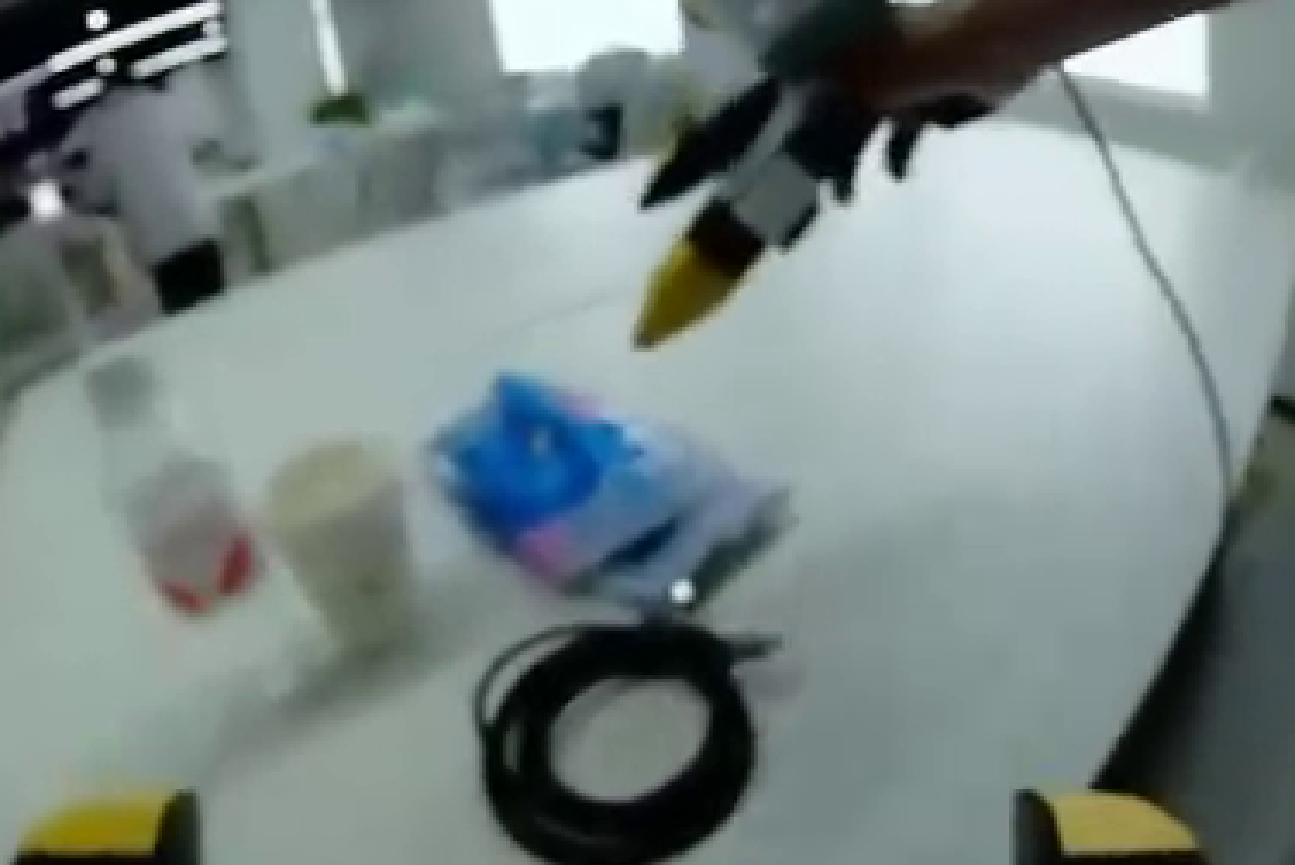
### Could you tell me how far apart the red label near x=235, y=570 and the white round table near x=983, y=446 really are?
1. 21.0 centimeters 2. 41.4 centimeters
2

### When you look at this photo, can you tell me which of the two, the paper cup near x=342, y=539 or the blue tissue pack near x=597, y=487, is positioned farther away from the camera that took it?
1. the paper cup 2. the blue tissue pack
2

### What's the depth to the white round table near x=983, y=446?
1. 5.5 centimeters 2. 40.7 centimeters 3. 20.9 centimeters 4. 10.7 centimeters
2

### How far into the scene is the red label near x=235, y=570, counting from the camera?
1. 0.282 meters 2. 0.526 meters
1

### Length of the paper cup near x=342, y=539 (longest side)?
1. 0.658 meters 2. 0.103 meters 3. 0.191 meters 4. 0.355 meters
2

